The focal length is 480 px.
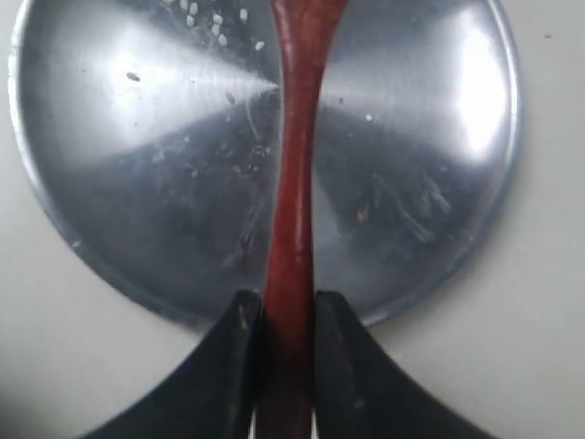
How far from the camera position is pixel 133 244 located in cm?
16.7

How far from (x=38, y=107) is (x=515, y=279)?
0.191m

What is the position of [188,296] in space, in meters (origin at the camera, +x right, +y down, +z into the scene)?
(-0.036, 0.026, 0.167)

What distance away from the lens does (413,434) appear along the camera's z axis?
0.210 ft

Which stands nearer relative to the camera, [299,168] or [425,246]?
[299,168]

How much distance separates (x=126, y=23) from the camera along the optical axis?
0.175 meters

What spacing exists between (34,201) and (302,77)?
0.358 feet

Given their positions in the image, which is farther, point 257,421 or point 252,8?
point 252,8

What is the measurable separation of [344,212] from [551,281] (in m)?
0.093

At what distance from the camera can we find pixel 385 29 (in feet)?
0.633

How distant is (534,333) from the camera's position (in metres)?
0.197

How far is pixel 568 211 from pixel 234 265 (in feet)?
0.473

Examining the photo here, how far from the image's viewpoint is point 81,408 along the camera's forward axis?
0.164 m

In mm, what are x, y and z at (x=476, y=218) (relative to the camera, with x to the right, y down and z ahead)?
(69, 0, 182)

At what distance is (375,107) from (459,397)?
0.117 metres

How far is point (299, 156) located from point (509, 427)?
14.7cm

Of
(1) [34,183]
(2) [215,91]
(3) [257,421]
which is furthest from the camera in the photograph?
(2) [215,91]

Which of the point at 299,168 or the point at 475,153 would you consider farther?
the point at 475,153

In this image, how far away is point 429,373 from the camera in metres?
0.187

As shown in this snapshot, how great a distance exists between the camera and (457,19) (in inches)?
7.55

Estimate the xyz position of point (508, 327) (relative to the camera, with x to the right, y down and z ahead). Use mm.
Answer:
(86, 43, 195)

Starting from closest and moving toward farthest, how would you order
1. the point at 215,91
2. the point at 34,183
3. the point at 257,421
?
the point at 257,421
the point at 34,183
the point at 215,91

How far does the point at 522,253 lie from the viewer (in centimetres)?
20.0
